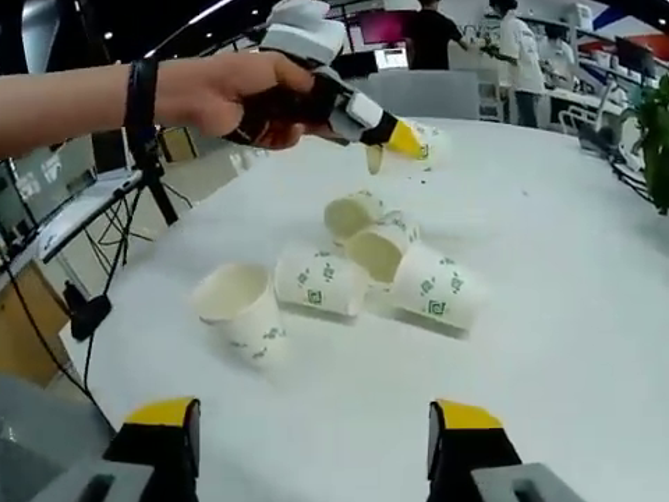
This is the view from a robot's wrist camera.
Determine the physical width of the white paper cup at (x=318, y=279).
5.8 cm

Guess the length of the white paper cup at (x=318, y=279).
9.4 cm

